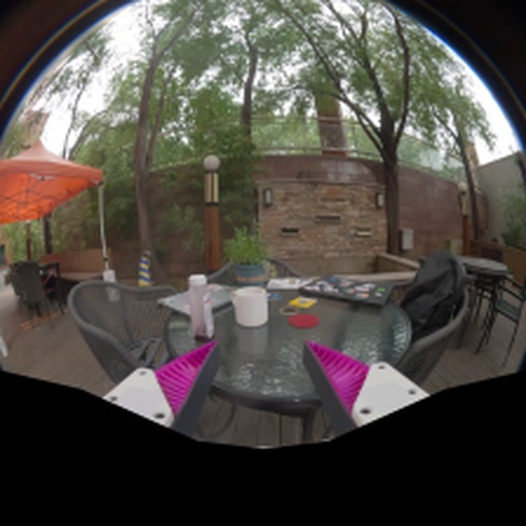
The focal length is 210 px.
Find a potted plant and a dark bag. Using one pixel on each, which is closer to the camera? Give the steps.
Potted plant: pixel (247, 252), depth ≈ 89.3 cm
Dark bag: pixel (433, 299), depth ≈ 56.0 cm
Compare the depths: 56.0 < 89.3
Closer: dark bag
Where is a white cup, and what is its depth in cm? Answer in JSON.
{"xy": [250, 304], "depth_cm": 55.6}
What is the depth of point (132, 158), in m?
2.786
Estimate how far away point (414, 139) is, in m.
3.050
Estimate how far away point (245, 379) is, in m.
0.338
